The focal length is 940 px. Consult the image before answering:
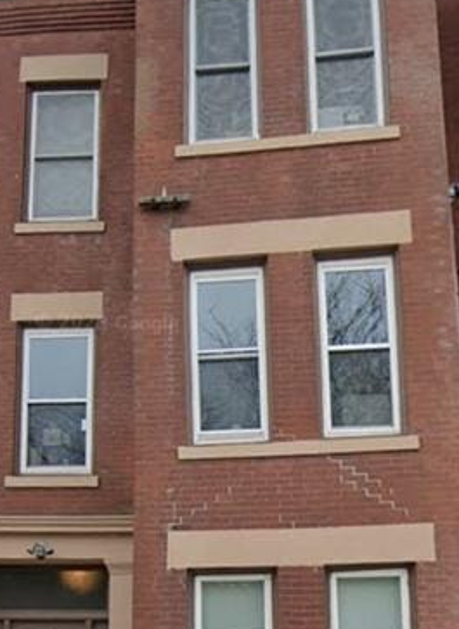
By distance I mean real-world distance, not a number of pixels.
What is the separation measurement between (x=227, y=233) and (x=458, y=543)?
3.81m

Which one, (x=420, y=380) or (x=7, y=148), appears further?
(x=7, y=148)

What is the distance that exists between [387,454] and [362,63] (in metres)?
4.24

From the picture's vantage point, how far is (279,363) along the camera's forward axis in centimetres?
939

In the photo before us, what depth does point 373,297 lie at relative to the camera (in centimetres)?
962

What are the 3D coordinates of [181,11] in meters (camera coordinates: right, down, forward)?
(-0.54, -3.28, 10.65)

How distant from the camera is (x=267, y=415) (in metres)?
9.27

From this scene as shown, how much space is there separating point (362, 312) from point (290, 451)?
1637 millimetres

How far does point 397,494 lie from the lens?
8.78 m

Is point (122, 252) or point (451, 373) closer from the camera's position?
point (451, 373)

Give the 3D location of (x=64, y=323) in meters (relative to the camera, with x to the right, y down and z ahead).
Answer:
(-1.98, 0.11, 11.27)

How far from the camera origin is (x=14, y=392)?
36.1 feet

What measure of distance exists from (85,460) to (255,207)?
3536mm

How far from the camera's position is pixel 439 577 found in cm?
850

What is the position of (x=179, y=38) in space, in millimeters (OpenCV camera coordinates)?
(-555, -2958, 10539)

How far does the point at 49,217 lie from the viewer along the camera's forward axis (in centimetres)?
1182

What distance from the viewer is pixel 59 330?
11287mm

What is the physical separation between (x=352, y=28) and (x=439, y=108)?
55.8 inches

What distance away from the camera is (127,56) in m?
12.2

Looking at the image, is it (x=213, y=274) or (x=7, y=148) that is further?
(x=7, y=148)

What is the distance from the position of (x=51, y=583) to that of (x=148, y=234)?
420cm
